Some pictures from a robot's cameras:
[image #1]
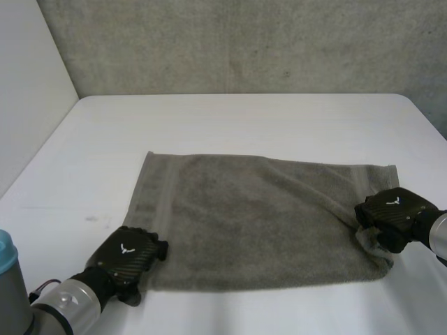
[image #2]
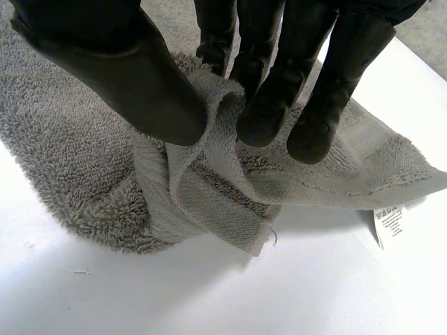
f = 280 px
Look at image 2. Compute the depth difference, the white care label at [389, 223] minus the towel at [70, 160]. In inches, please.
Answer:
about 3.1 inches
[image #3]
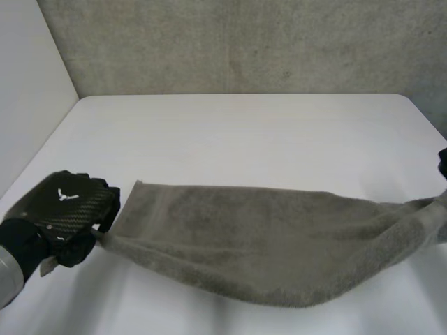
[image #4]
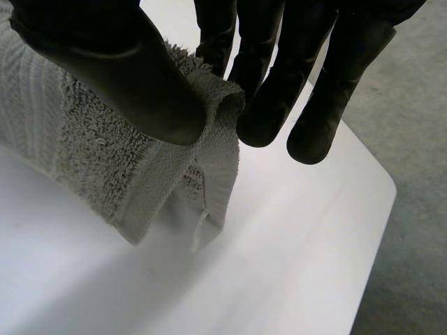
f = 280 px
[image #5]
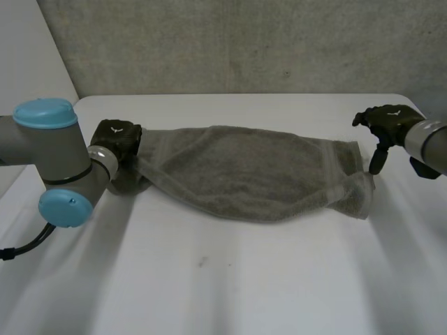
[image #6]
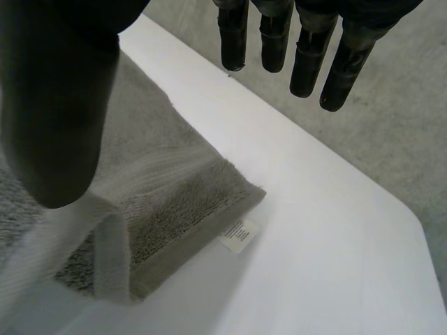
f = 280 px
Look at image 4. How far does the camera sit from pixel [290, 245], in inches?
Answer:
about 16.0 inches
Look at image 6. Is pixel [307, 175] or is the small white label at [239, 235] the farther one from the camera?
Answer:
pixel [307, 175]
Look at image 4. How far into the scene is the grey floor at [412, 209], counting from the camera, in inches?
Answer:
about 28.3 inches
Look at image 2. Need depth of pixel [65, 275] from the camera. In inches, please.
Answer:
about 4.9 inches
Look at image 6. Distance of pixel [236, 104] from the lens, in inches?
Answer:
about 20.1 inches
